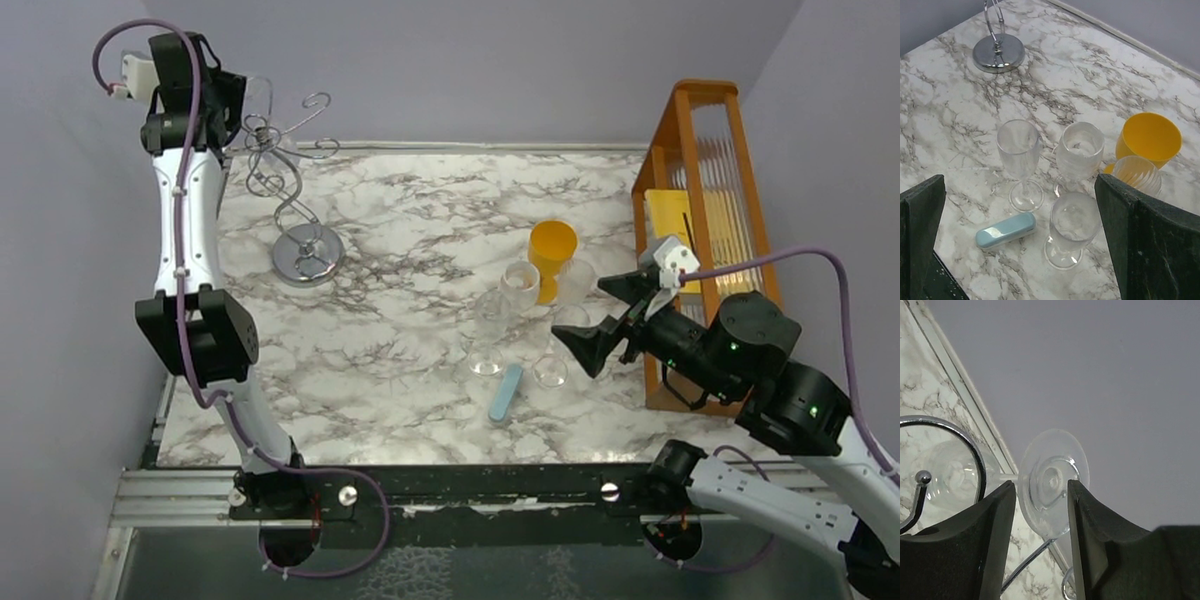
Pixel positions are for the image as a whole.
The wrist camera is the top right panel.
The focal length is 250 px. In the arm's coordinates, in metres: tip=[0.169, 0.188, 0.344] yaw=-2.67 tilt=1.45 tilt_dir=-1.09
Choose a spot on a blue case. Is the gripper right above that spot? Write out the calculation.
Blue case: at (1005, 231)
Spot straight below the gripper: (1033, 262)
Gap right in the picture ~ -0.045 m
Gap up in the picture ~ 0.043 m
Picture right, in the arm's axes = (cos(yaw), sin(yaw)) = (cos(-2.67), sin(-2.67)) = (-0.891, -0.454)
Picture up, in the arm's axes = (-sin(yaw), cos(yaw)) = (0.454, -0.891)
Move = gap right * picture right + gap up * picture up = -0.045 * (-0.891, -0.454) + 0.043 * (0.454, -0.891) = (0.060, -0.018) m
Target = tip + move = (0.169, 0.188) + (0.060, -0.018) = (0.229, 0.170) m
Length of the move = sqrt(0.060**2 + (-0.018)**2) = 0.063 m
Lined up (within 0.02 m)? 0.063 >= 0.02, so no
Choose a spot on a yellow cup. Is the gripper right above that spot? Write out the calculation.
Yellow cup: at (1149, 139)
Spot straight below the gripper: (1033, 262)
Gap right in the picture ~ 0.186 m
Gap up in the picture ~ 0.156 m
Picture right, in the arm's axes = (cos(yaw), sin(yaw)) = (cos(-2.67), sin(-2.67)) = (-0.891, -0.454)
Picture up, in the arm's axes = (-sin(yaw), cos(yaw)) = (0.454, -0.891)
Move = gap right * picture right + gap up * picture up = 0.186 * (-0.891, -0.454) + 0.156 * (0.454, -0.891) = (-0.095, -0.223) m
Target = tip + move = (0.169, 0.188) + (-0.095, -0.223) = (0.074, -0.035) m
Length of the move = sqrt((-0.095)**2 + (-0.223)**2) = 0.242 m
Lined up (within 0.02 m)? 0.242 >= 0.02, so no
